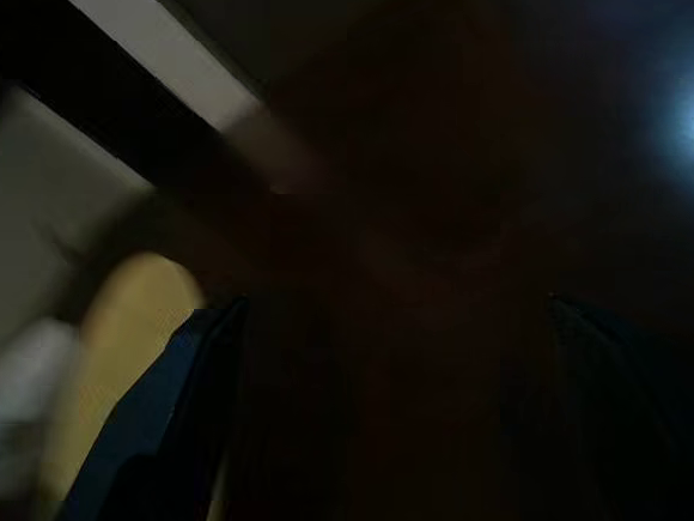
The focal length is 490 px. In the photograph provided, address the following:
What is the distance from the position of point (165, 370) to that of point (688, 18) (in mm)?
254

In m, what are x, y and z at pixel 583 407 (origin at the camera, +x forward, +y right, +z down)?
(0.094, 0.046, 0.028)

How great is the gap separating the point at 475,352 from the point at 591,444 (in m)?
0.086

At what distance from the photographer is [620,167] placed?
0.185 meters

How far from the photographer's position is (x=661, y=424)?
0.229 feet

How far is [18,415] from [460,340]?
41.2 centimetres

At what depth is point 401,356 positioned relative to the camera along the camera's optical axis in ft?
0.648

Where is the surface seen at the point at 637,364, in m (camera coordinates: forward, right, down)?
(0.078, 0.047, 0.017)

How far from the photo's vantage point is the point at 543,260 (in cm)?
18.1

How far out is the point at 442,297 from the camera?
203 millimetres

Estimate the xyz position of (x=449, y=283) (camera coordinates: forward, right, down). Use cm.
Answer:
(20.5, 4.3, 0.9)

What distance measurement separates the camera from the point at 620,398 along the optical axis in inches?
3.13

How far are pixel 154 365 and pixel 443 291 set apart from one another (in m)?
0.146

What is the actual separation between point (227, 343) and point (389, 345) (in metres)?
0.126

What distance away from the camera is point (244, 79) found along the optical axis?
3.122ft

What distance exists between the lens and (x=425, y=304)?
0.207 m

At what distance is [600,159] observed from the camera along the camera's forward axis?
193 millimetres
